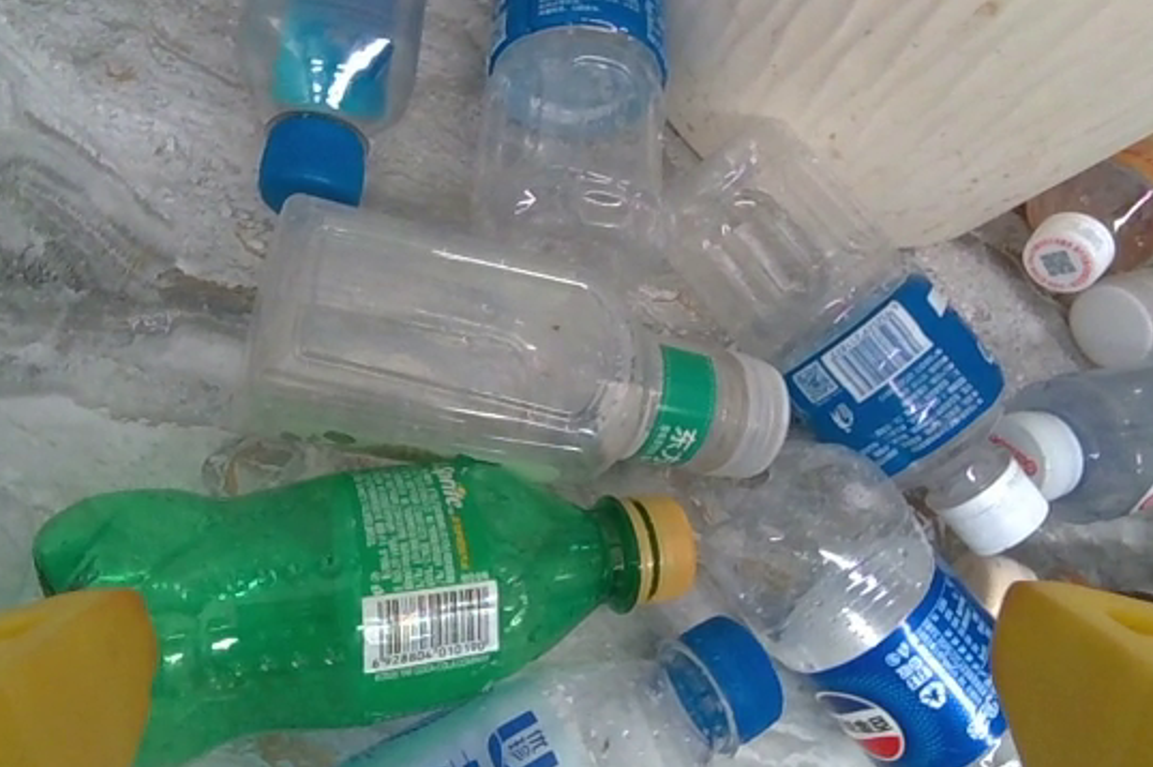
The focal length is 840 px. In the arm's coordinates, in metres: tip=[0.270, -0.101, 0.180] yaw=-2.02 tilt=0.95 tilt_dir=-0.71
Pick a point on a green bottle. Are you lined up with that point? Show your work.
Green bottle: pixel (333, 609)
Where the gripper would land if lowered vertically: (406, 680)
Offset right in the picture: about -0.018 m
Offset up in the picture: about 0.014 m
Picture right, in the arm's axes = (cos(yaw), sin(yaw)) = (cos(-2.02), sin(-2.02)) = (-0.434, -0.901)
Picture up, in the arm's axes = (-sin(yaw), cos(yaw)) = (0.901, -0.434)
Move = offset right * picture right + offset up * picture up = -0.018 * (-0.434, -0.901) + 0.014 * (0.901, -0.434) = (0.020, 0.010) m
Target = tip + move = (0.270, -0.101) + (0.020, 0.010) = (0.290, -0.091) m
Length of the move = sqrt(0.020^2 + 0.010^2) = 0.022 m
Lined up (within 0.02 m)? 0.022 >= 0.02, so no
